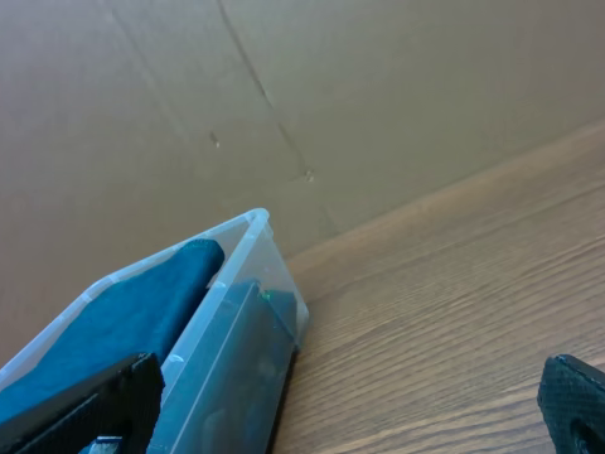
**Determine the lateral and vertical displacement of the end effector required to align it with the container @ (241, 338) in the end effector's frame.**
3.7 in to the left, 6.3 in down

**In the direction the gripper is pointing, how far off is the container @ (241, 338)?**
8.0 in

